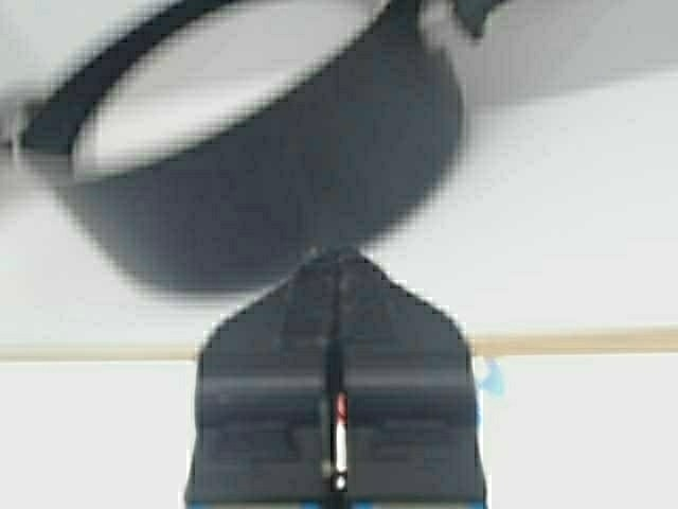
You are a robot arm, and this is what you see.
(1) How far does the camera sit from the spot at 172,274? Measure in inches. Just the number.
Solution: 12.2
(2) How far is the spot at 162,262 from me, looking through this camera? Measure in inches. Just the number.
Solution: 12.0
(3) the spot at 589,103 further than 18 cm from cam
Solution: Yes
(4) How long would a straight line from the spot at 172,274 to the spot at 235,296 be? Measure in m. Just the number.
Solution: 0.031
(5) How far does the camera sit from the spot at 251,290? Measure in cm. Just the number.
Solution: 31.2
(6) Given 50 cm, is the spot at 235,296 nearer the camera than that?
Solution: Yes
